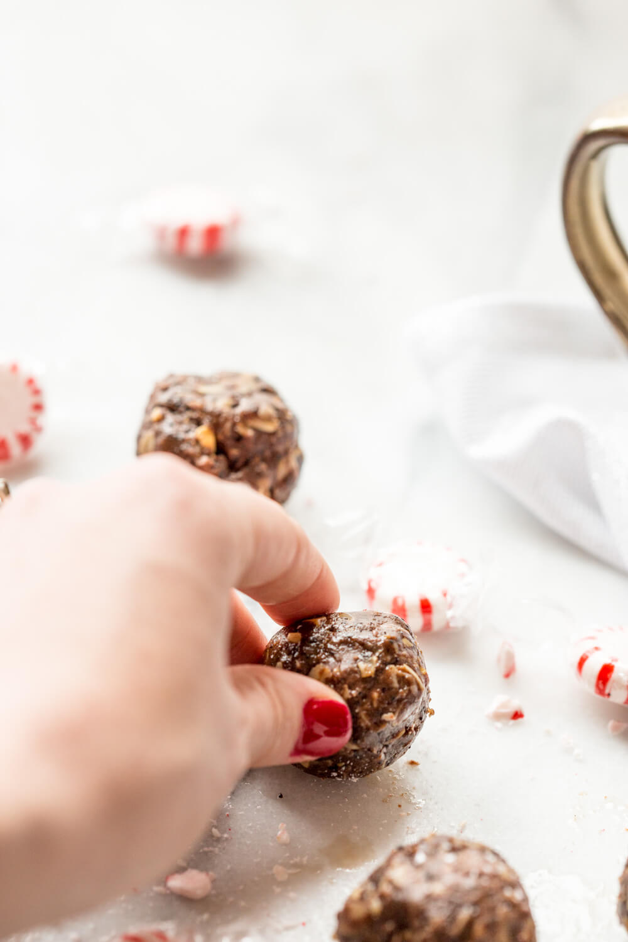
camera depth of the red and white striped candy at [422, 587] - 348 mm
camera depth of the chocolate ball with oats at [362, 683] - 286 mm
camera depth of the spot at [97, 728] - 227 mm
